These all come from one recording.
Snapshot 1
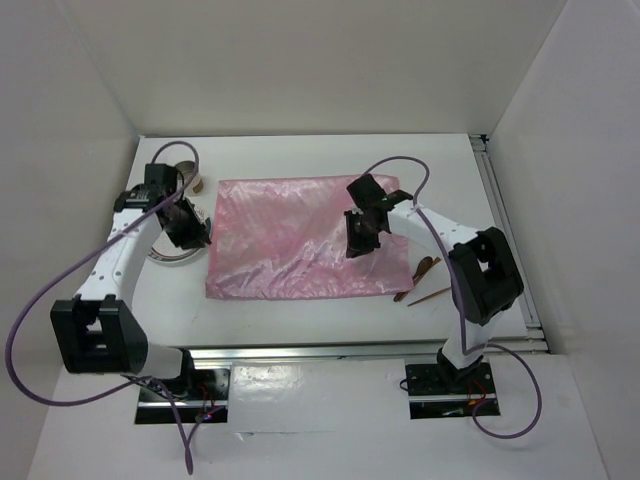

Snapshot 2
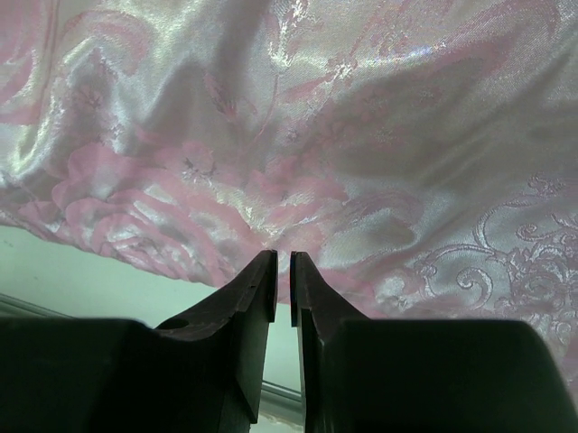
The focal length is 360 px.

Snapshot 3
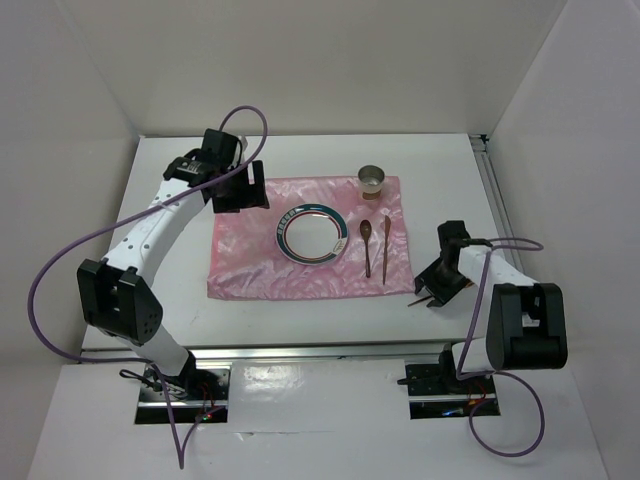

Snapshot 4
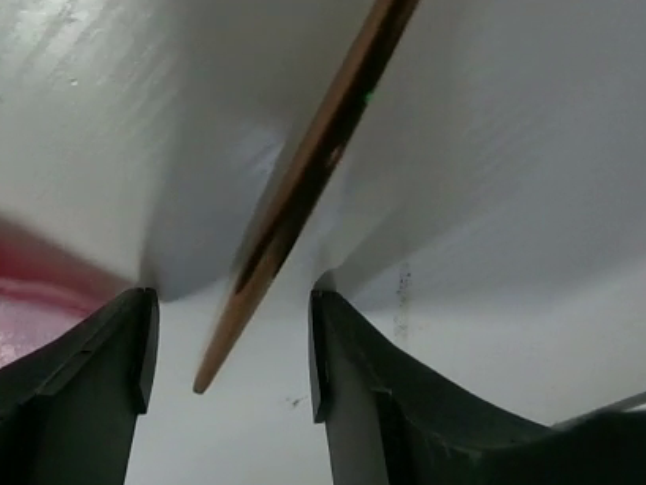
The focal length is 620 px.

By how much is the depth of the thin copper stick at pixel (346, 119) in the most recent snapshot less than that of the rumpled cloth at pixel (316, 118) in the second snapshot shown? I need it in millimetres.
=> 48mm.
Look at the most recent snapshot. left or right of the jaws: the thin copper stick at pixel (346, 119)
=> Right.
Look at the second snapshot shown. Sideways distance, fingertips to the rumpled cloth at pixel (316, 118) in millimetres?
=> 14mm right.
